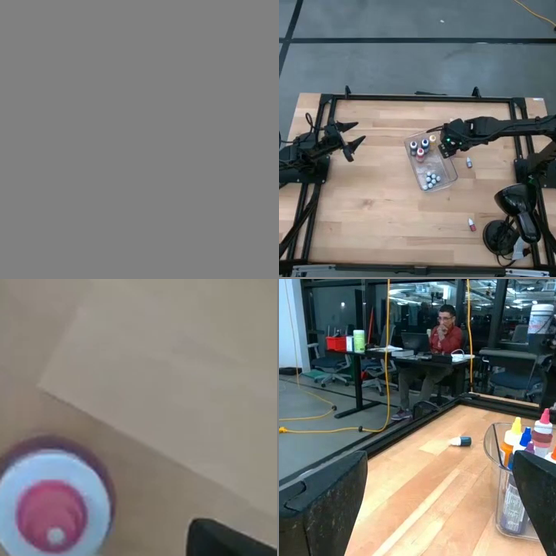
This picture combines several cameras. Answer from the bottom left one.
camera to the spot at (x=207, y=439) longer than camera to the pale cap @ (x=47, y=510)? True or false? true
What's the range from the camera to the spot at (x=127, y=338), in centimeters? 21.2 centimeters from the camera.
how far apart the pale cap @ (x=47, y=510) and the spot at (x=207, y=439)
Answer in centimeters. Straight line: 11.6 centimeters.
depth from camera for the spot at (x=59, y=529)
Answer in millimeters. It's 111 millimeters away.
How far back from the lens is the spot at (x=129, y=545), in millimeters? It's 210 millimeters away.
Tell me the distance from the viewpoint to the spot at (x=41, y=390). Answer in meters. Roughly 0.206 meters from the viewpoint.
